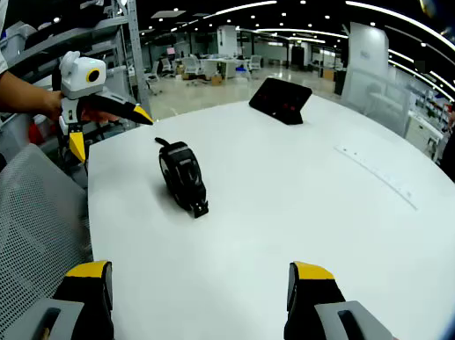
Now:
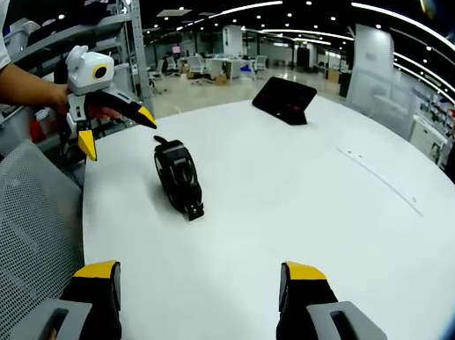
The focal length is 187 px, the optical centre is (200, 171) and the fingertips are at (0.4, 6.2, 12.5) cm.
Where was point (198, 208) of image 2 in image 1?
[203, 206]
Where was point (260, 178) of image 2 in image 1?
[261, 177]
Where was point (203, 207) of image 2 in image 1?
[208, 204]
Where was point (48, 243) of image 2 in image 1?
[55, 246]
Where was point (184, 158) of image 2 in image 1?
[189, 159]
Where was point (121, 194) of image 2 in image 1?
[125, 195]
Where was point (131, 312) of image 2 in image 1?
[128, 311]
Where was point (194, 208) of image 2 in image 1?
[199, 206]
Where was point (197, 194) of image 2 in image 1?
[202, 193]
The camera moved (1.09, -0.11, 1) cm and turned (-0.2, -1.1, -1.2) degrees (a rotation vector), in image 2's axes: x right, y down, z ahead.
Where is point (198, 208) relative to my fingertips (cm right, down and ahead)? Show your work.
In image 1: (203, 206)
Lens distortion: small
Without the rotation = (203, 206) rotated by (0.2, 1.1, 1.2) degrees = (206, 205)
Disparity in x = 206 - 198 = 8 px, too small to triangulate
Depth by eye ≈ 25.2 cm
Right of the camera = (x - centre x) · depth / focal length = (198 - 200) · 25.2 / 187 = -0.3 cm
Down from the camera = (y - centre y) · depth / focal length = (208 - 171) · 25.2 / 187 = 5.0 cm
From the fingertips = (right, down, depth) - fingertips = (-0.3, 5.0, 25.2) - (0.4, 6.2, 12.5) = (-0.7, -1.2, 12.7) cm
Is that point where the fingertips would close? no
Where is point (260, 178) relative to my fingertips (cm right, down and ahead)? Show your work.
In image 1: (261, 177)
Lens distortion: small
Without the rotation = (261, 177) rotated by (0.2, 1.1, 1.2) degrees = (265, 178)
Disparity in x = 265 - 260 = 5 px, too small to triangulate
Depth by eye ≈ 31.3 cm
Right of the camera ≈ 10.5 cm
Down from the camera ≈ 1.3 cm
From the fingertips = (right, down, depth) - fingertips = (10.5, 1.3, 31.3) - (0.4, 6.2, 12.5) = (10.1, -4.9, 18.8) cm
Is that point where the fingertips would close? no
